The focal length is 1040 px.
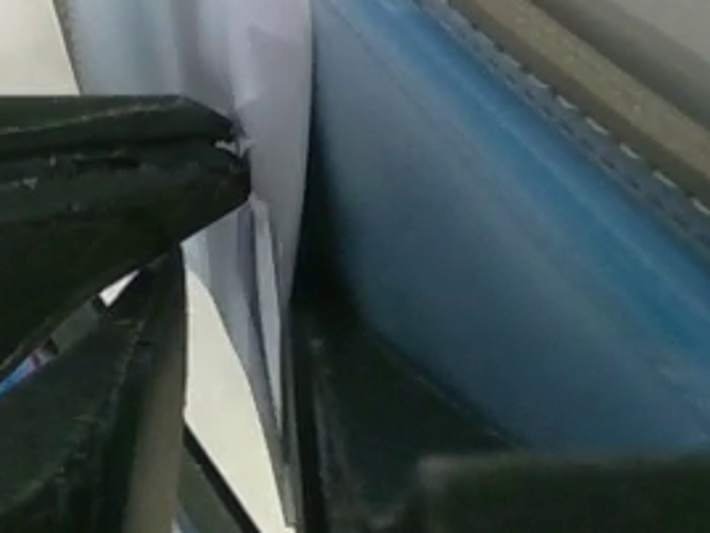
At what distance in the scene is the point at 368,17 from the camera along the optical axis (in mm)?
95

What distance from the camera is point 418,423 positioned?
8.6cm

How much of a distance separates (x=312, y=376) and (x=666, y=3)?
0.152ft

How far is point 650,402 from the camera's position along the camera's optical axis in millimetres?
82

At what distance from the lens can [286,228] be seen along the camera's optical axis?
0.409 feet

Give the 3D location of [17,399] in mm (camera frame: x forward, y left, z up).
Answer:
(91, 30, -12)

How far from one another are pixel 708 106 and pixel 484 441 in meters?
0.031

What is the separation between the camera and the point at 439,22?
89mm

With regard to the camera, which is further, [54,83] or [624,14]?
[54,83]

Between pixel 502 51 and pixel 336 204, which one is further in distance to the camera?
pixel 336 204

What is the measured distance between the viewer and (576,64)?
0.078 metres

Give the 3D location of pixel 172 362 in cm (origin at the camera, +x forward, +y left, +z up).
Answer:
(11.5, 2.0, -1.0)

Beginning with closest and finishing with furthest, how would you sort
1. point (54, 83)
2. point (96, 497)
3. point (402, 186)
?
1. point (96, 497)
2. point (402, 186)
3. point (54, 83)

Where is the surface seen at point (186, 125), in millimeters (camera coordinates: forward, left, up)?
(127, 21, 18)

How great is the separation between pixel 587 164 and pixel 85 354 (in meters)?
0.052

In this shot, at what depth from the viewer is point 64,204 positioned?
4.57 inches

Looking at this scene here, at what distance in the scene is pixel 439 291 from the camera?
0.343 ft

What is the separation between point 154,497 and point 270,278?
0.140ft

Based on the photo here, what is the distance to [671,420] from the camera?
0.081m

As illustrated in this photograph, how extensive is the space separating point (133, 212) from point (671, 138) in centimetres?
6.9

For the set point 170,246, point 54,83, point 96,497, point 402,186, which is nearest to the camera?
point 96,497

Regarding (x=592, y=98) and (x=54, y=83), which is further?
(x=54, y=83)
